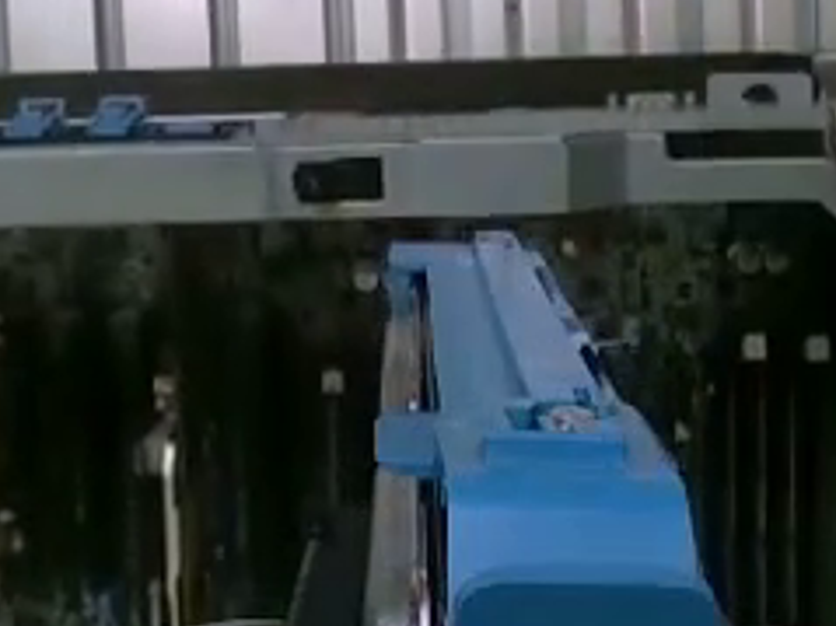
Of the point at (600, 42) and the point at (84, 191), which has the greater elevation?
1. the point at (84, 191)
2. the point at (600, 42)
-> 1. the point at (84, 191)
